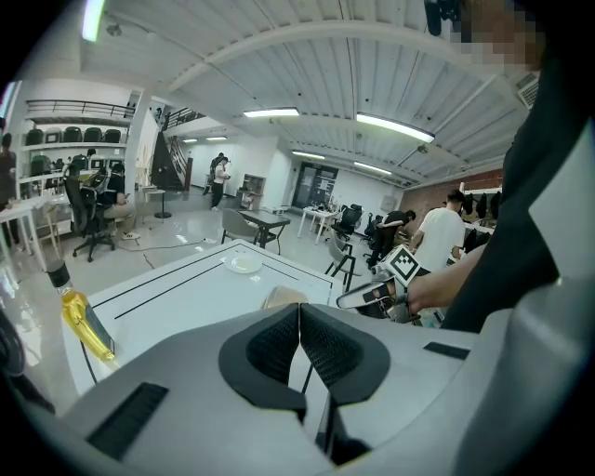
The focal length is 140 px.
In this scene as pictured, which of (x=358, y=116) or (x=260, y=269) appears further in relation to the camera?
(x=358, y=116)

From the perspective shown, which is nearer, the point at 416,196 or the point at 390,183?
the point at 416,196

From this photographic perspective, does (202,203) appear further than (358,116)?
Yes

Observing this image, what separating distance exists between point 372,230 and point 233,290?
17.367 ft

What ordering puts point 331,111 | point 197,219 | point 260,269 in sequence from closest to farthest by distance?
point 260,269 < point 331,111 < point 197,219

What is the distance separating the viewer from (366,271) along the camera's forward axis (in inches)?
114.40

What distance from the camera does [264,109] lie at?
7.119ft

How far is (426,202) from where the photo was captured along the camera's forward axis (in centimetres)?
341.5

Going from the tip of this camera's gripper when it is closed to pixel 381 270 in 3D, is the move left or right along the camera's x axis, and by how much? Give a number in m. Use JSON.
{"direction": "right", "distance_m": 0.178}

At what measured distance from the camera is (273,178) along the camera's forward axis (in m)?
4.912

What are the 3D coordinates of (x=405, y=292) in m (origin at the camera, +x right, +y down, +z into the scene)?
(0.222, 0.117, 0.236)

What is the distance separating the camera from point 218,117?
306.3cm

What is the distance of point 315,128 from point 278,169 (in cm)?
203.4

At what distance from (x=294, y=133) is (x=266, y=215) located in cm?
355.9

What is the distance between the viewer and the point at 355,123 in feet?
8.147

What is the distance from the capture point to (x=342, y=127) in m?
2.704

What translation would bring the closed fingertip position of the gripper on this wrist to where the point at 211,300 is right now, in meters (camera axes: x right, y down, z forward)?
(-0.255, 0.135, 0.239)

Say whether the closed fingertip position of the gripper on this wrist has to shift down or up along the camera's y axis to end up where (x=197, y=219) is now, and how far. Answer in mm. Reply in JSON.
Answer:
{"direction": "up", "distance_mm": 443}

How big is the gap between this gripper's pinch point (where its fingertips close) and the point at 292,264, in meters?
0.575

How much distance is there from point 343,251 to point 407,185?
5.035 meters

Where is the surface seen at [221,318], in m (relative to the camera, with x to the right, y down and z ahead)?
(-0.198, 0.218, 0.313)

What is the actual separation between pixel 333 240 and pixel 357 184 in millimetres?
4261

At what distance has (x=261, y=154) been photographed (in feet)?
15.037

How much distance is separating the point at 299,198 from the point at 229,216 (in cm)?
425.2

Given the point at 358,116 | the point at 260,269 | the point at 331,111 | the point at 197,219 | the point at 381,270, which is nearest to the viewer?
the point at 381,270

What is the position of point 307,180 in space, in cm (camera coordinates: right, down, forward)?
(38.7, -212.6, 523.9)

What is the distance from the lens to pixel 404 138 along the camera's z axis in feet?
7.637
